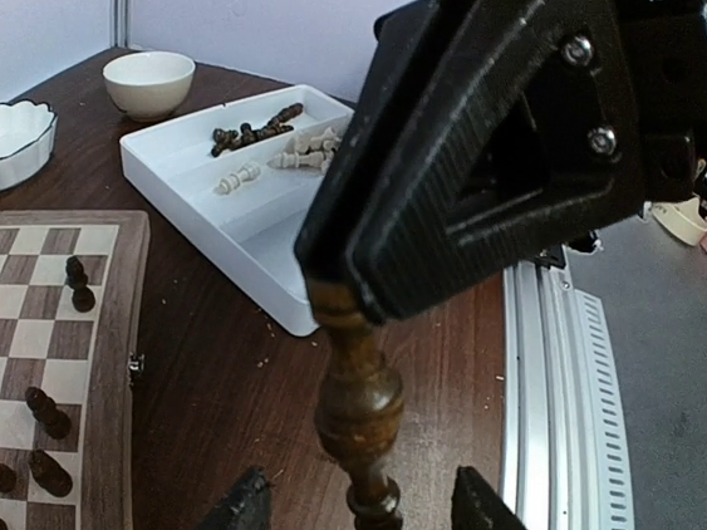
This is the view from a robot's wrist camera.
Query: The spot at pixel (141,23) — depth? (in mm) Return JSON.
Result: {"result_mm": 654}
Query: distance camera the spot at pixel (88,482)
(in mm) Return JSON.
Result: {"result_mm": 176}
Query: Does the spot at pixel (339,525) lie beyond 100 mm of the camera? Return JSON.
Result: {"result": true}
